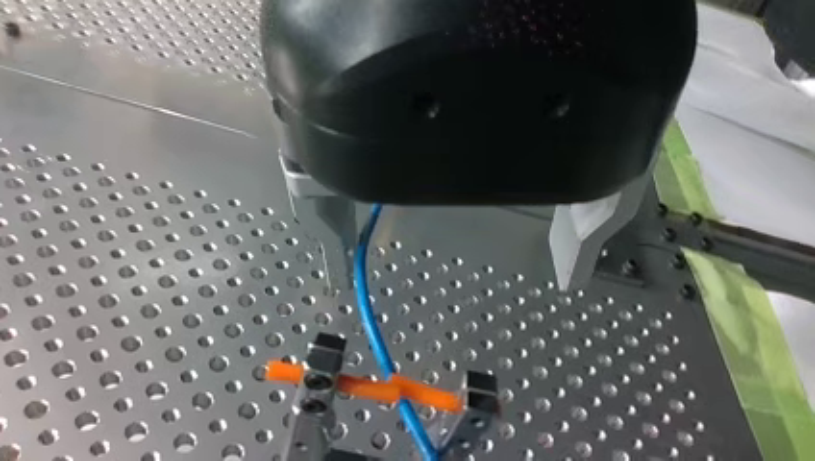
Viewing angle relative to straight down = 50 degrees
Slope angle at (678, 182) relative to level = 1 degree
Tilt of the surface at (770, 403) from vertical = 88 degrees
